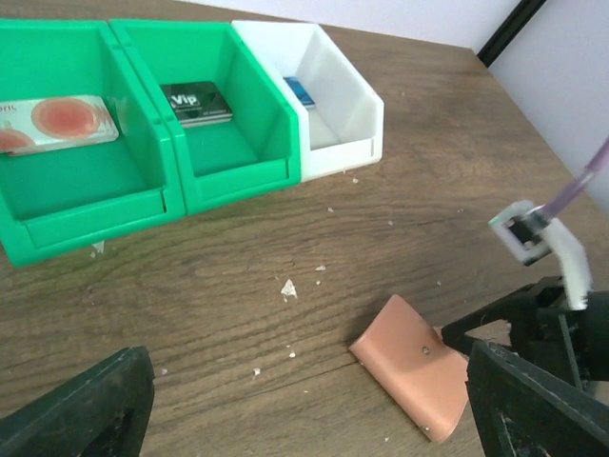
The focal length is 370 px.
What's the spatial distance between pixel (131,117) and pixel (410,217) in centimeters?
31.5 centimeters
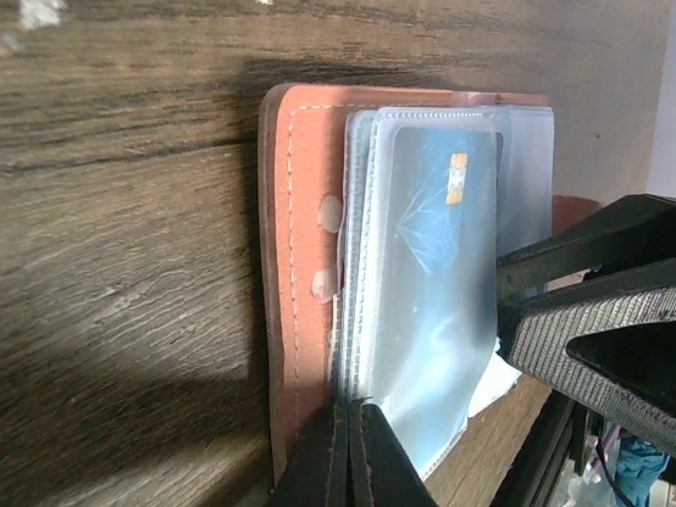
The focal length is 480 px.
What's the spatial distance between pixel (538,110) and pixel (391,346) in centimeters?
10.4 centimeters
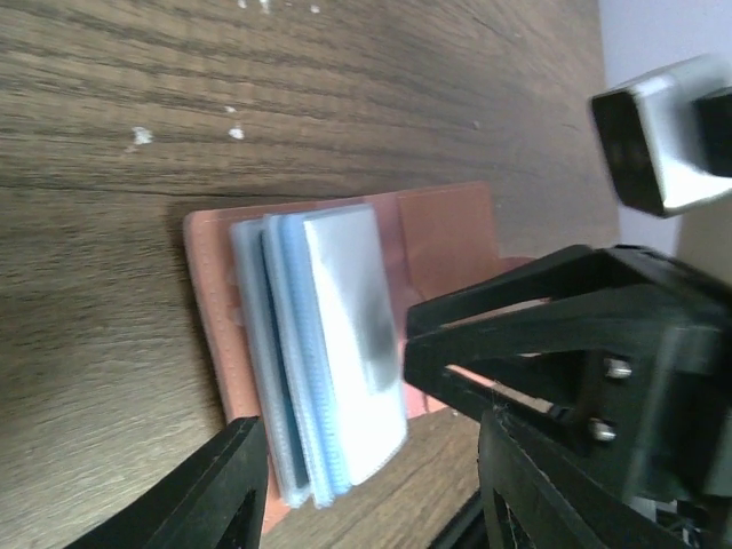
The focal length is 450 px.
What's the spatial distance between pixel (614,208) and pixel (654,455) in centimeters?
57.1 centimeters
